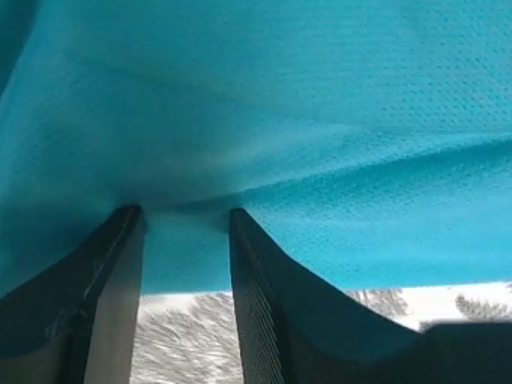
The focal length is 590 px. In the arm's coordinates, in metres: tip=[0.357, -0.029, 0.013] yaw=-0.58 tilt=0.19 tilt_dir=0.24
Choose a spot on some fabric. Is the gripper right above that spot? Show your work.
Fabric: at (367, 14)
Where the gripper would land: (180, 217)
Gap right in the image ~ 0.035 m
Gap up in the image ~ 0.059 m
Image right, in the arm's axes = (cos(yaw), sin(yaw)) = (cos(-0.58), sin(-0.58)) = (0.836, -0.548)
Image up, in the arm's axes = (-sin(yaw), cos(yaw)) = (0.548, 0.836)
Move = gap right * image right + gap up * image up = 0.035 * (0.836, -0.548) + 0.059 * (0.548, 0.836) = (0.062, 0.030) m
Target = tip + move = (0.357, -0.029) + (0.062, 0.030) = (0.419, 0.001) m
Distance to move = sqrt(0.062**2 + 0.030**2) = 0.069 m
Lined up (within 0.02 m)? 0.069 >= 0.02, so no
